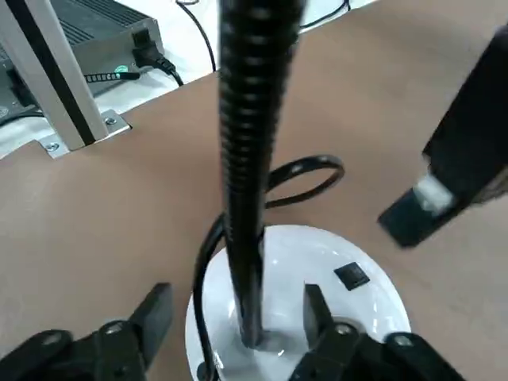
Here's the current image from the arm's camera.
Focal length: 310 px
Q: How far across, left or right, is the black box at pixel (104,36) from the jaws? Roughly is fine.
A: Left by 18 cm
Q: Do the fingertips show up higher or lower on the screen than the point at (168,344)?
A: Higher
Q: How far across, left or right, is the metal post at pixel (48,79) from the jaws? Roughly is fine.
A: Left by 17 cm
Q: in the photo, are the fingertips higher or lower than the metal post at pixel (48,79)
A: Lower
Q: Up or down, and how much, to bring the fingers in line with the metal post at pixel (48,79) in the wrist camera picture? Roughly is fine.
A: Up by 13 cm
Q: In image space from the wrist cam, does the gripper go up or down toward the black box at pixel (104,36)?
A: Up
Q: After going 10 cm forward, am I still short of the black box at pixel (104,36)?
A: Yes
